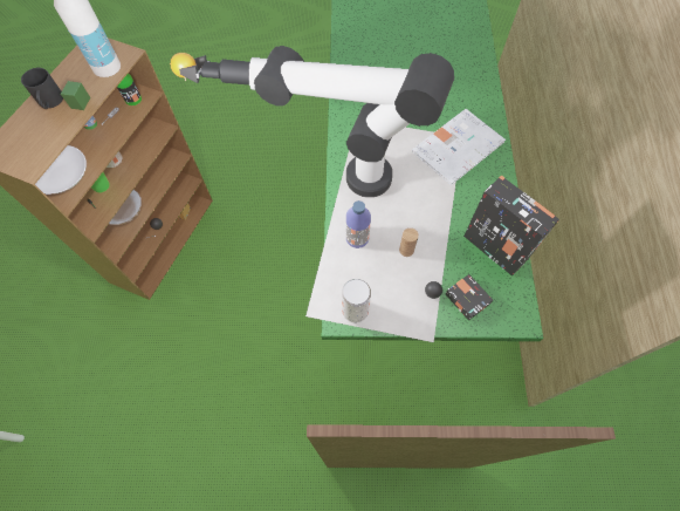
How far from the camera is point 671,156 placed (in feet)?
3.71

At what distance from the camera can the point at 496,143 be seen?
139.9 cm

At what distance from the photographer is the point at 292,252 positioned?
2.31 m

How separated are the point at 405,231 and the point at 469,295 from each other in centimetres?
22.0

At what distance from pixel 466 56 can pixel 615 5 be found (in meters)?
0.42

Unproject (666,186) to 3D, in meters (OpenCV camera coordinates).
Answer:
(0.775, -0.162, 1.147)

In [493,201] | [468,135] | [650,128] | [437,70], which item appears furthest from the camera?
[468,135]

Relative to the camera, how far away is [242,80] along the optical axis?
48.36 inches

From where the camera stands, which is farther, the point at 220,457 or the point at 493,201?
the point at 220,457

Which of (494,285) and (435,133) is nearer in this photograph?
(494,285)

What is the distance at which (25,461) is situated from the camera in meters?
1.92

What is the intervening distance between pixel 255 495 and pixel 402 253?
3.957 ft

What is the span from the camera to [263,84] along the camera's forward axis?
1212 mm

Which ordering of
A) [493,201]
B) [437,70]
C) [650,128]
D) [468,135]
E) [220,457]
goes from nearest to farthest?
[437,70]
[493,201]
[650,128]
[468,135]
[220,457]

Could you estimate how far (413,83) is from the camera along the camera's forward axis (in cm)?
96.2

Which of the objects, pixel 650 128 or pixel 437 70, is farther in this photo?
pixel 650 128

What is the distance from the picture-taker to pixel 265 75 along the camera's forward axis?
1.18 metres

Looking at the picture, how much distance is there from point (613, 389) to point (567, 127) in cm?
112.2

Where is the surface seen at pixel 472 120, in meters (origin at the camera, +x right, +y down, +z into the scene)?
(0.390, -0.398, 1.437)

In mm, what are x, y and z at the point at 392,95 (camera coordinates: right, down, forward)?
(110, -334, 1024)

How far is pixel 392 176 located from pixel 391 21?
2.042 ft

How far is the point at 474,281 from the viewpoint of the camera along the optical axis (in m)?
1.19

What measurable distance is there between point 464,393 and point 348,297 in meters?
1.17
